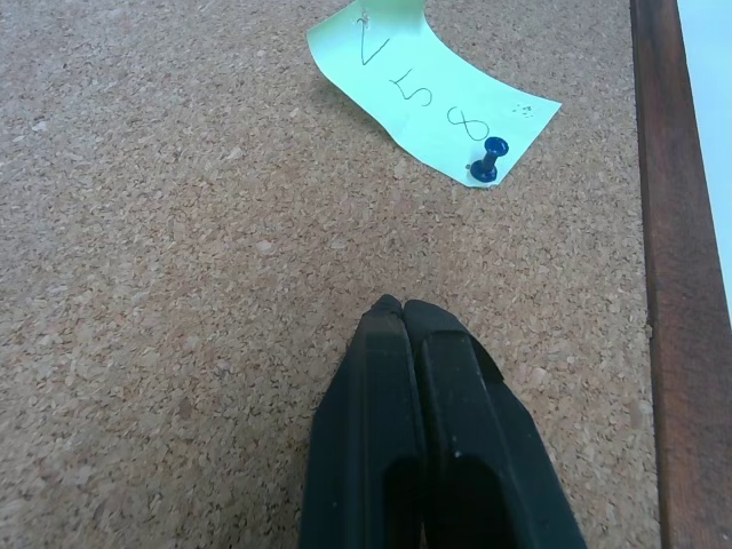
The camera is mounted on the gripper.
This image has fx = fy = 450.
Please report the distance between the lens and the green note seen at <426, 96>. I need it in mm. A rough figure will do.

151 mm

Am I right that pixel <361, 156> is closer to the camera than pixel <61, 17>, or not? Return a boolean.

true

What's the range from the camera to pixel <553, 57>? I need it in mm. A rough figure will do.

169 mm

Please report the distance between the lens and pixel <598, 299>. I need it in mm. A rough figure will do.

112 mm

In three-dimensional space, how far apart are pixel <361, 156> and the green note seen at <426, 96>? I need it in mm. A rough figure will do.

36 mm

What's the camera depth reading for pixel <479, 374>? I need it in mm. A rough figure will do.

71 mm

dist pixel <598, 299> to pixel <553, 57>? I need it in mm. A rough figure will do.

106 mm

